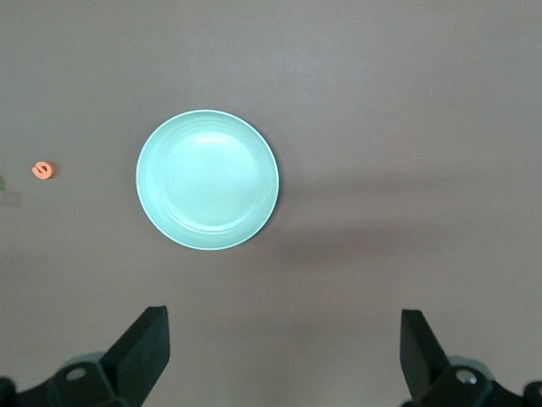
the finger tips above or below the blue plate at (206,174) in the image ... below
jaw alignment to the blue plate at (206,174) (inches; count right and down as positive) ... -6, 0
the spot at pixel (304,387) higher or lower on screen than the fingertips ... lower
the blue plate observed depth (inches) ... 22
